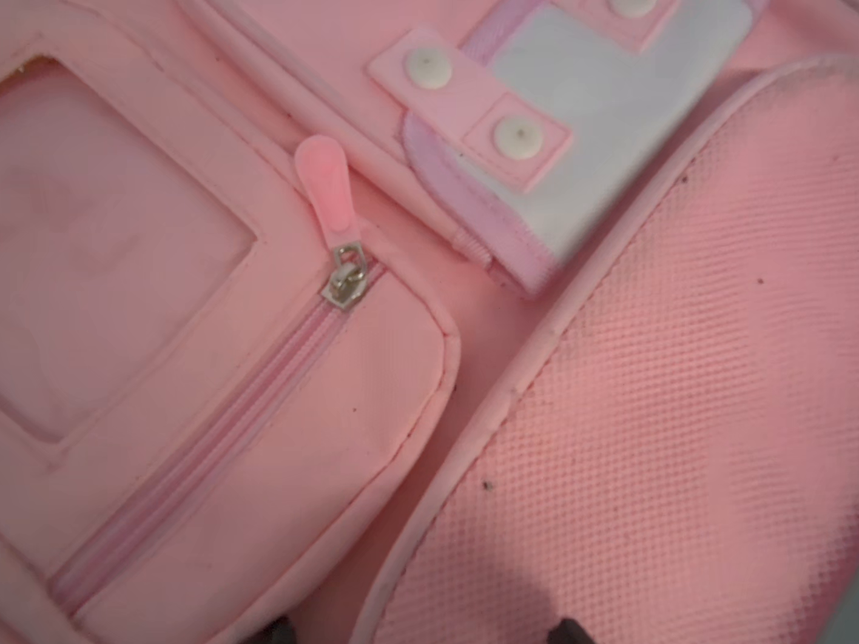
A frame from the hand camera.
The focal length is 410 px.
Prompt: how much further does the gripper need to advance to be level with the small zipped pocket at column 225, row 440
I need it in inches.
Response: About 0.6 in.

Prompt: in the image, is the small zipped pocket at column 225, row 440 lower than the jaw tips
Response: No.

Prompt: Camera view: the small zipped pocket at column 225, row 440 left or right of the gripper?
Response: Left.

